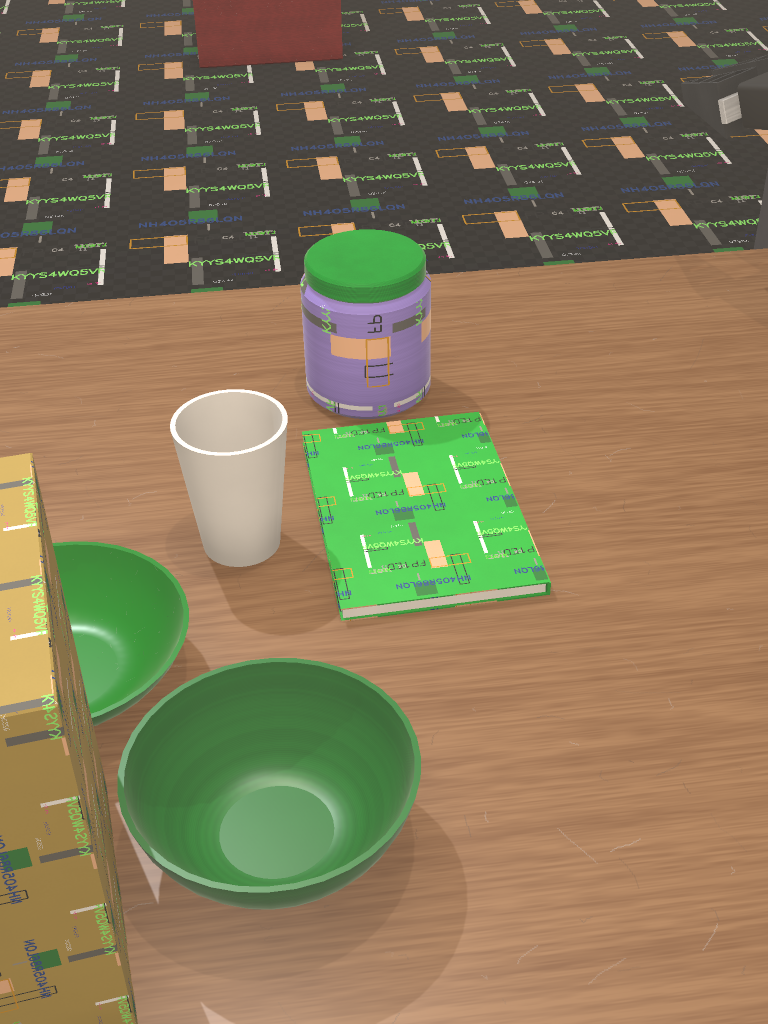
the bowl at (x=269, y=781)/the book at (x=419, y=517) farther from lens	book
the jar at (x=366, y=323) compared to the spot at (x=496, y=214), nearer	jar at (x=366, y=323)
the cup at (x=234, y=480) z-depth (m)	0.746
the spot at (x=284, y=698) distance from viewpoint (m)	0.665
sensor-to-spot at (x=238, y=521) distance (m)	0.769
